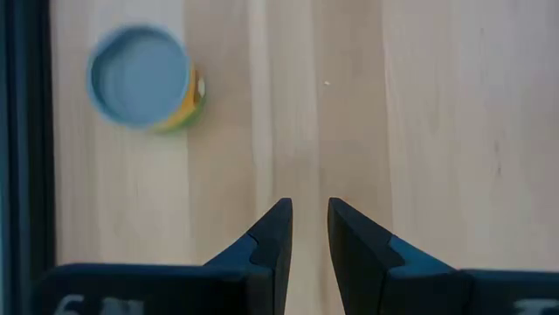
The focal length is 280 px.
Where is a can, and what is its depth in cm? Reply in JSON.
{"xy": [146, 86], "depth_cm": 17.4}
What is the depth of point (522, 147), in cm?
19.1
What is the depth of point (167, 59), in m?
0.174
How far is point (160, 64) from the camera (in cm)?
17.4
